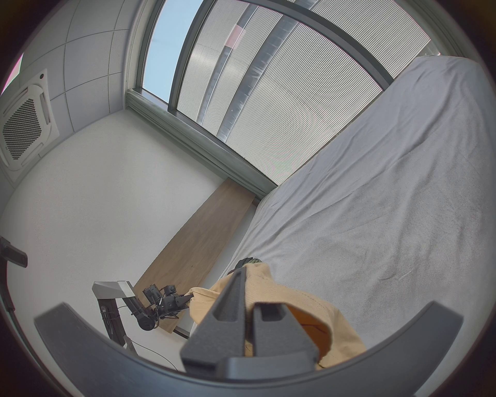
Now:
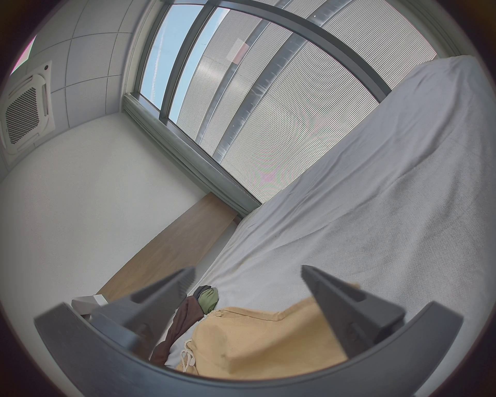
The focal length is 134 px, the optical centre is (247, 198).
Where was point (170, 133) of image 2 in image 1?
[183, 124]
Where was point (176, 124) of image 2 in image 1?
[185, 114]
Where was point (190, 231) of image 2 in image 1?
[215, 215]
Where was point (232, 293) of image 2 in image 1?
[278, 257]
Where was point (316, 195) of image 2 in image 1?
[336, 173]
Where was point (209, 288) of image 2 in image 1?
[251, 259]
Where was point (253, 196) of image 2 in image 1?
[268, 177]
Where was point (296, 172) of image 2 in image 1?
[309, 153]
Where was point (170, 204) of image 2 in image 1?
[192, 192]
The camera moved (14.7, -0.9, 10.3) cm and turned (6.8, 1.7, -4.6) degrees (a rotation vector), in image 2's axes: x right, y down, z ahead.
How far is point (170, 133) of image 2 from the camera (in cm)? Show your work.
In image 1: (183, 124)
Lens distortion: too large to triangulate
Estimated depth ≈ 124.3 cm
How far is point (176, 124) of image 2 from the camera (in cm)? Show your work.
In image 1: (185, 114)
Lens distortion: too large to triangulate
Estimated depth ≈ 137.1 cm
